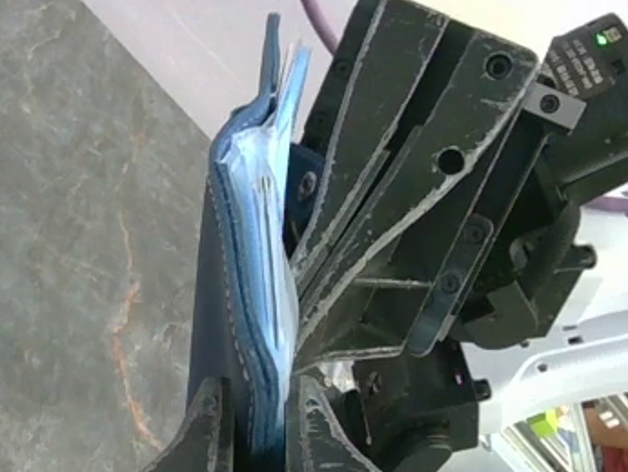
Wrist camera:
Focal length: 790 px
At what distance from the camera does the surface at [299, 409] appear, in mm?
120 millimetres
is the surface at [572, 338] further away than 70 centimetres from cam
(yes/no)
No
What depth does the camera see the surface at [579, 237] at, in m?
0.389 metres
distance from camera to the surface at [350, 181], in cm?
22.3 centimetres
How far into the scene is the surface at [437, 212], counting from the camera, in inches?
9.8 inches
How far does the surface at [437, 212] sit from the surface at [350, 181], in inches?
1.6 inches
